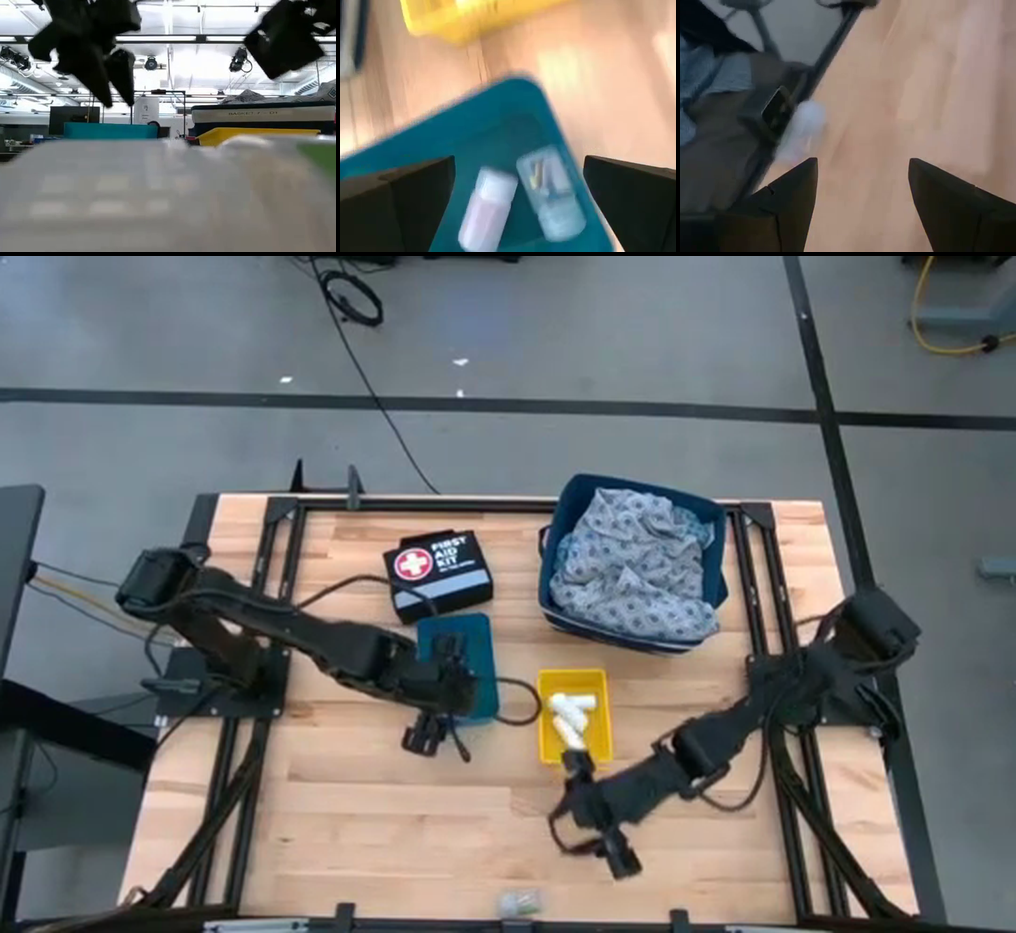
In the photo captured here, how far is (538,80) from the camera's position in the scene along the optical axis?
0.207 m

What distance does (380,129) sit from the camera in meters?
0.239

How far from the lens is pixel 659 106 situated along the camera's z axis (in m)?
0.184

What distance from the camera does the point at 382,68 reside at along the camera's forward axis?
0.805ft

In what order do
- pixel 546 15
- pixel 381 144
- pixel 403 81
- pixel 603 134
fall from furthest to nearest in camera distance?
1. pixel 403 81
2. pixel 546 15
3. pixel 603 134
4. pixel 381 144

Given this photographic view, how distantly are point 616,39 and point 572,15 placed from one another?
4.4 cm

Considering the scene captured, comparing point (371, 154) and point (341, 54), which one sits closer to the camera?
point (371, 154)

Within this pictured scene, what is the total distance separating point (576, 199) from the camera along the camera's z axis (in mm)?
165

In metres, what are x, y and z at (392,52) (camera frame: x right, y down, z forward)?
(-0.127, -0.080, 0.245)

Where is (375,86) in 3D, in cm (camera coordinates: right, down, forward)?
(-14.7, -4.4, 24.5)

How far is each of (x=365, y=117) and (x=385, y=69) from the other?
5.7 cm

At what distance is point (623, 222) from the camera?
0.083 metres

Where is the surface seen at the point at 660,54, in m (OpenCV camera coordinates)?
(0.124, -0.059, 0.188)

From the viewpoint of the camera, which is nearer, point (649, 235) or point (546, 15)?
point (649, 235)

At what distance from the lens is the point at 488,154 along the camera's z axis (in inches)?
8.24

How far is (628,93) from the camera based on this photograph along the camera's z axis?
0.190 meters

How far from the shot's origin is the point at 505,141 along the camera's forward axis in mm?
207

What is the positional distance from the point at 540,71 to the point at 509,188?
0.348ft

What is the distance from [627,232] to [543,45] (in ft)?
0.558

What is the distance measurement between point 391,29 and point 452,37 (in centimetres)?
9.6

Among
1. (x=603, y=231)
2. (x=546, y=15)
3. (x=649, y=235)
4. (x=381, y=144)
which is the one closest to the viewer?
(x=649, y=235)

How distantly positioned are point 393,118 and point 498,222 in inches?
6.11
